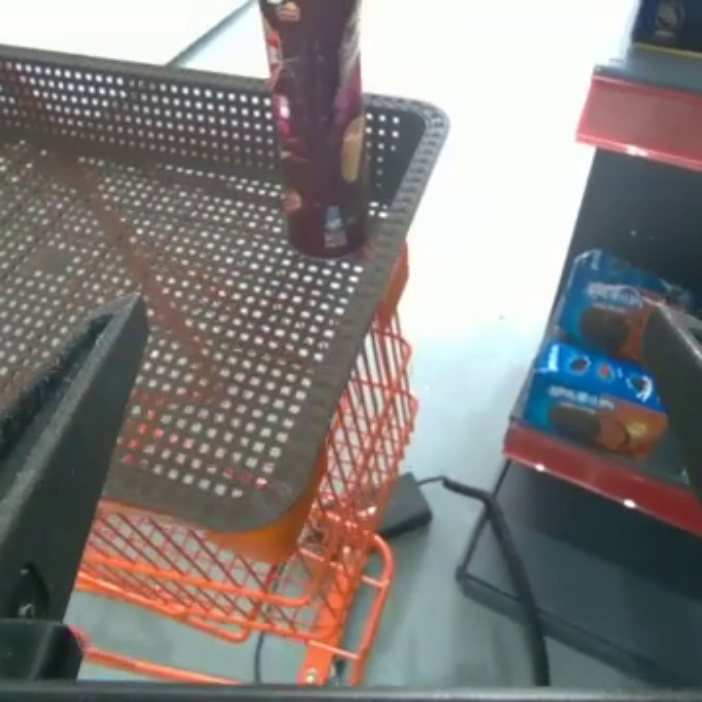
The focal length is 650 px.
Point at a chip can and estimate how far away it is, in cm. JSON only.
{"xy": [316, 119], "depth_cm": 38.8}
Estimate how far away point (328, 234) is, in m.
0.46
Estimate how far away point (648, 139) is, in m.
0.40
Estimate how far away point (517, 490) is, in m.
1.06
